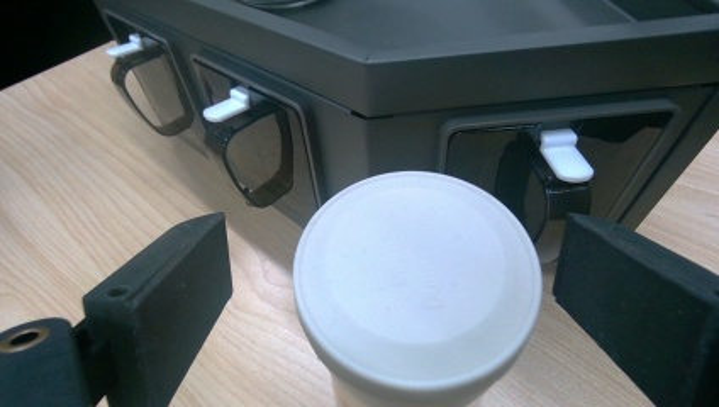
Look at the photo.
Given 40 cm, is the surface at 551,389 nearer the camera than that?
Yes.

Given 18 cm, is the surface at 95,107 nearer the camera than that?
No.

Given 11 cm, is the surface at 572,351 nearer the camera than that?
No.

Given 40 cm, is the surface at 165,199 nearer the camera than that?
Yes.

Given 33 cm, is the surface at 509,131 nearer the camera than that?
Yes.

